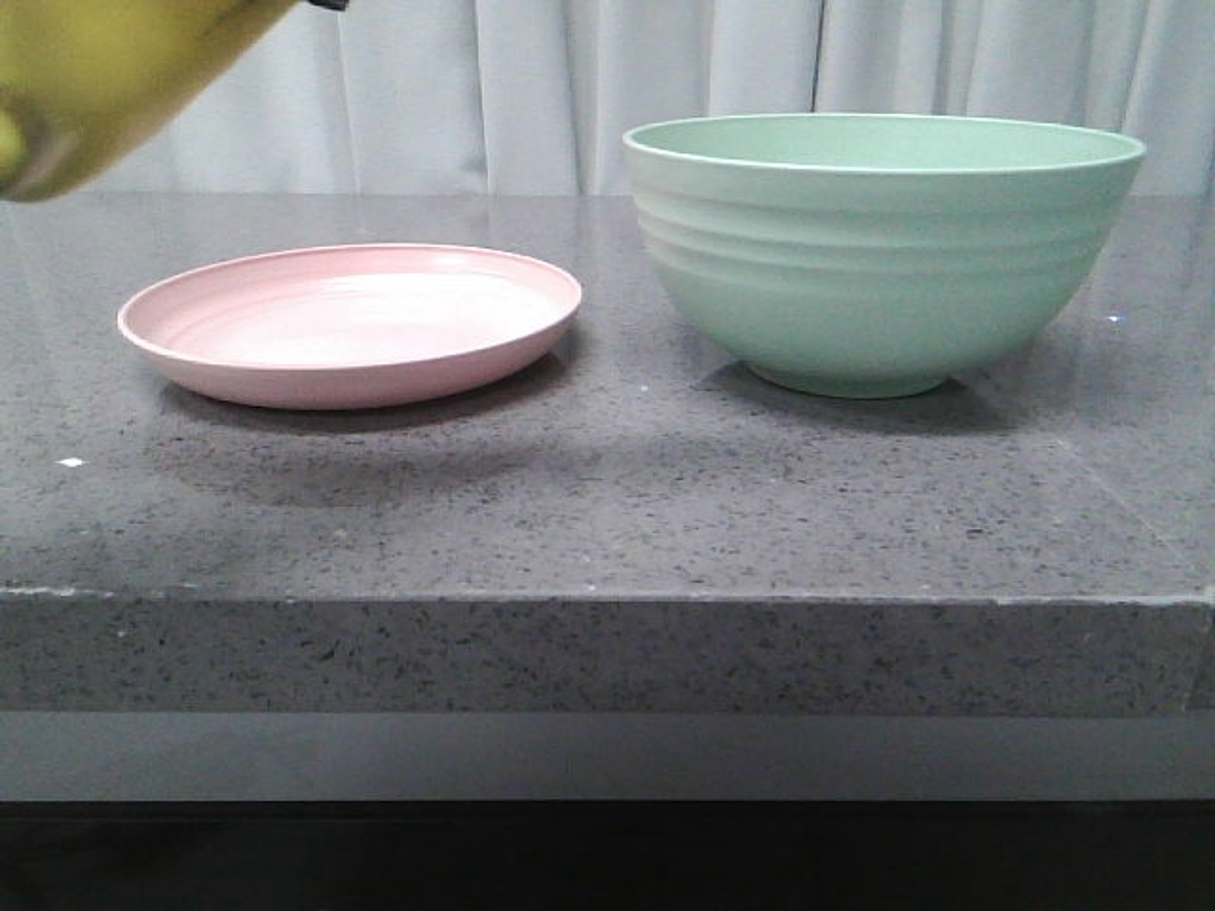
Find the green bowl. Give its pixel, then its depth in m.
(826, 255), 0.308 m
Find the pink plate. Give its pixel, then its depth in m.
(242, 329), 0.455 m
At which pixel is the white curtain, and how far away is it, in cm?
(450, 95), 80.5 cm
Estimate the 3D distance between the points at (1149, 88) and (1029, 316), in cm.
61.3
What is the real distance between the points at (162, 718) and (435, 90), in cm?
64.7
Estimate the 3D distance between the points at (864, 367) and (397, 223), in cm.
60.6
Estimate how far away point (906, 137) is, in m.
0.461
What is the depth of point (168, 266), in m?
0.865
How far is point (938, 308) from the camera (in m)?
0.315
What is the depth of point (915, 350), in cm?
32.9
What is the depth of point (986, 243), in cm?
30.2
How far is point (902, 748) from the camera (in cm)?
29.5
